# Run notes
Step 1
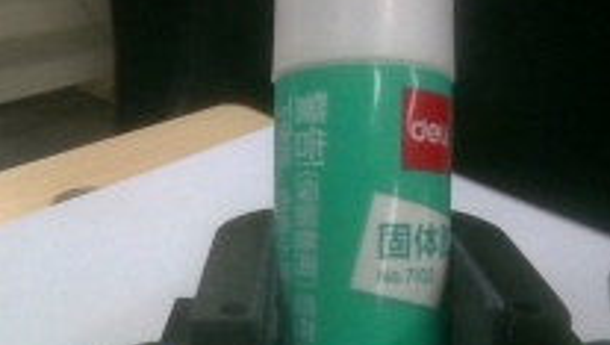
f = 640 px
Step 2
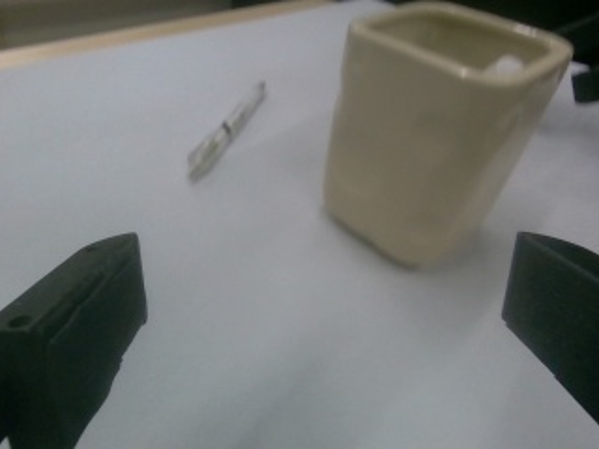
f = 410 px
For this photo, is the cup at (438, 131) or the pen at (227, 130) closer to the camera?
The cup.
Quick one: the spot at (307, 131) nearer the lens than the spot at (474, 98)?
No.
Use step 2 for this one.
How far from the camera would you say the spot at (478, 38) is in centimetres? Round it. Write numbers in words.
Twenty-one centimetres.
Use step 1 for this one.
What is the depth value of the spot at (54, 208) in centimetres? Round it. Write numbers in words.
Forty-four centimetres.
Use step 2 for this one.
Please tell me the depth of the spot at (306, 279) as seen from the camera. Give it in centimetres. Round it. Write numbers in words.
Twenty-one centimetres.
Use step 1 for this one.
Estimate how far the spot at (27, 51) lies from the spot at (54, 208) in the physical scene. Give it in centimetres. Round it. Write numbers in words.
One hundred thirty-two centimetres.
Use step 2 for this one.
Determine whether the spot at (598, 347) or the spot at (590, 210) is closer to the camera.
The spot at (598, 347).
